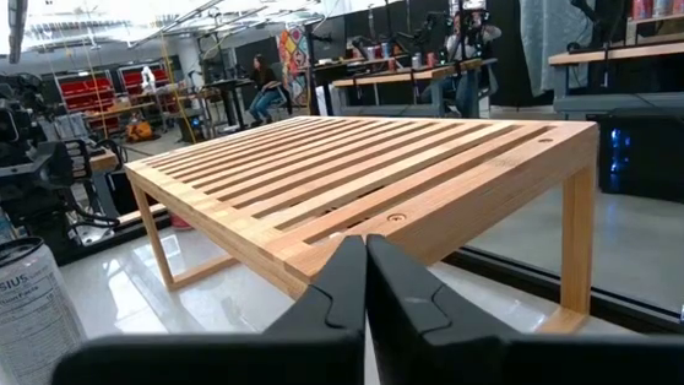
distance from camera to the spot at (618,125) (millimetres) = 2510
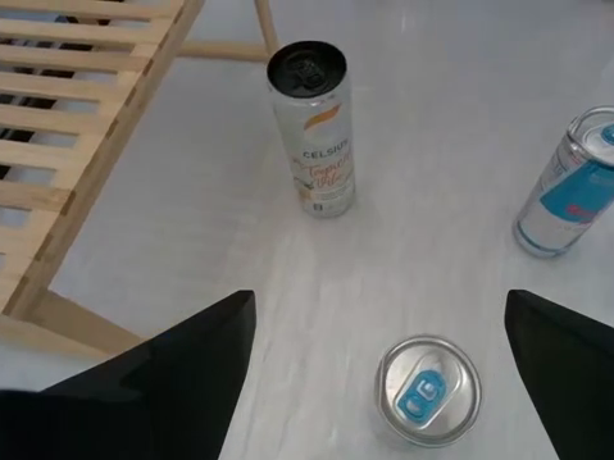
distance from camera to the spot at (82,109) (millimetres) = 267
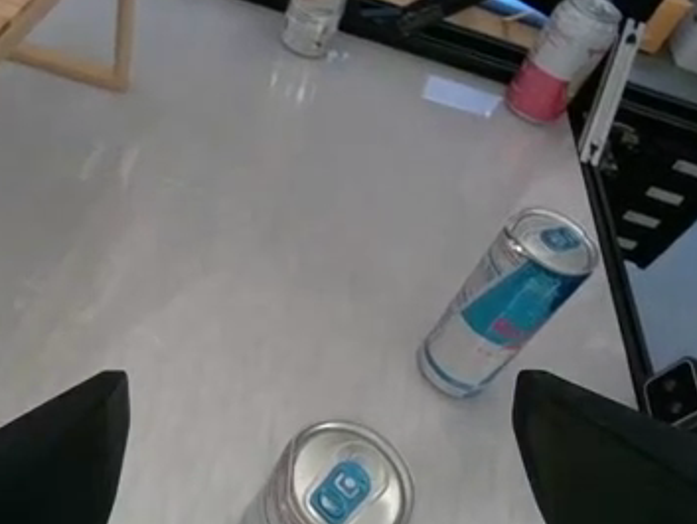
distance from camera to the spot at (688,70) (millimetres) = 3609
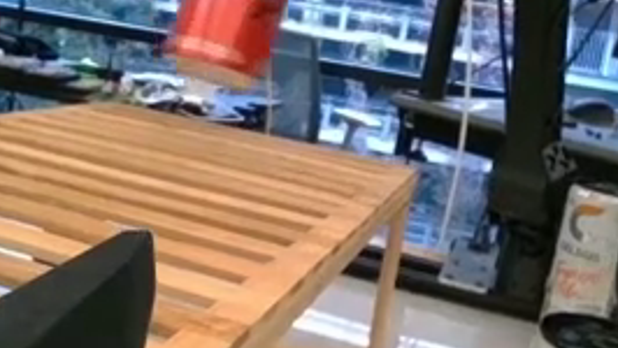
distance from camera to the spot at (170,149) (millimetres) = 455
